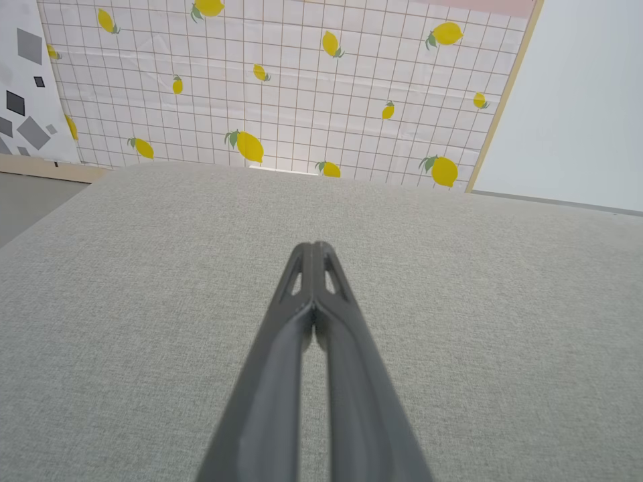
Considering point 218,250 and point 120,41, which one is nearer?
point 218,250

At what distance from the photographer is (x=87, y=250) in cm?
31.2

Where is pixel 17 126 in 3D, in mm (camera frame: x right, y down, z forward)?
(-998, -377, 968)

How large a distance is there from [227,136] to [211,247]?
29.30 inches

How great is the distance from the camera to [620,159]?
116.0cm

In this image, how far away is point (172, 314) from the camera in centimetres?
25.6

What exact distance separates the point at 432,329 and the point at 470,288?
0.072m

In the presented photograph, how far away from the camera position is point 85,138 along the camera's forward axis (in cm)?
98.4

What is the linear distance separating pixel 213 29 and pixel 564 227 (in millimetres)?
877

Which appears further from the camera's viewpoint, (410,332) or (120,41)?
(120,41)

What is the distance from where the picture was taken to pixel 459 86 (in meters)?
0.872

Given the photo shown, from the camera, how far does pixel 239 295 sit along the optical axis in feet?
0.908

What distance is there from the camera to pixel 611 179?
1201 mm

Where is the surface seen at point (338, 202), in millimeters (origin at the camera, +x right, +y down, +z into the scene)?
(21, -51, 425)

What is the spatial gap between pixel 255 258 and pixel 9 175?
4.416 ft

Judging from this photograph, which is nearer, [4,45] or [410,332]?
[410,332]

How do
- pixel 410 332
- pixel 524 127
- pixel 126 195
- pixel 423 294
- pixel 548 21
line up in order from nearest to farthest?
pixel 410 332
pixel 423 294
pixel 126 195
pixel 548 21
pixel 524 127

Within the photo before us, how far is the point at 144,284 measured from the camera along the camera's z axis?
27.9 centimetres

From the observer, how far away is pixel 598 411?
233 millimetres

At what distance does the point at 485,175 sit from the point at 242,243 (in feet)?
3.682

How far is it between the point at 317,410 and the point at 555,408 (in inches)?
6.48

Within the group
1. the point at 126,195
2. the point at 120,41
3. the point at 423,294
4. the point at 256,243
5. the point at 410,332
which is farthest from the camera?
the point at 120,41

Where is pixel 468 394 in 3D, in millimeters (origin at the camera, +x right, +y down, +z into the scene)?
(100, 105, 231)
